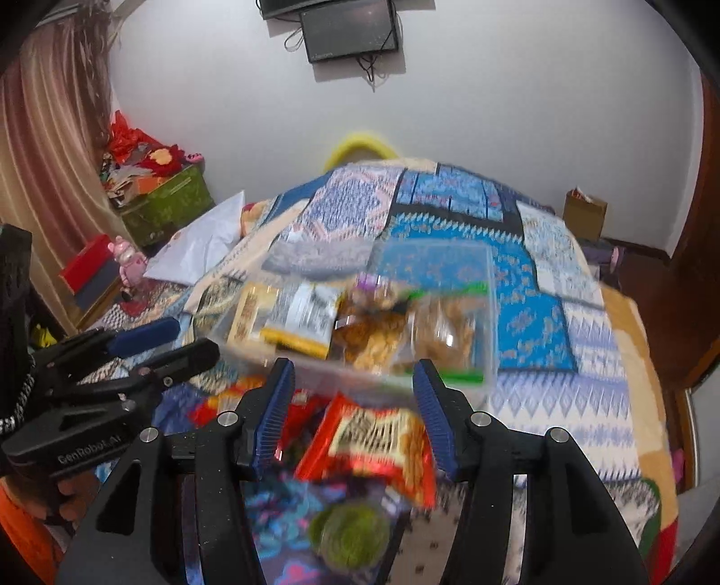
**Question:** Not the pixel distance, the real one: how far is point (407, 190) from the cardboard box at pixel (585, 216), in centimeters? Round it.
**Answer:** Approx. 98 centimeters.

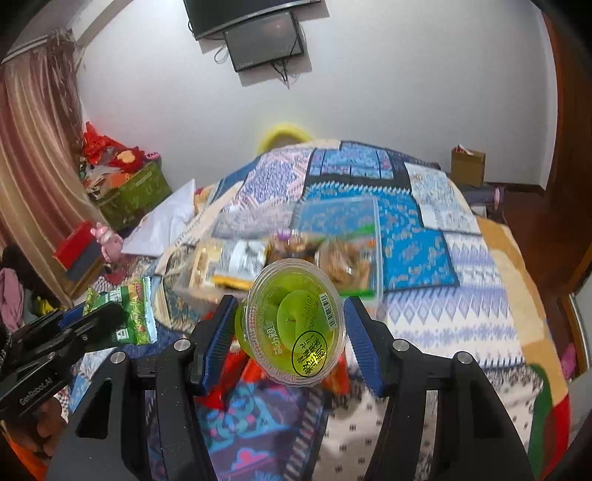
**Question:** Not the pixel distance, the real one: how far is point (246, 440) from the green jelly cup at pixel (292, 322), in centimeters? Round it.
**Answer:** Approx. 16 centimeters.

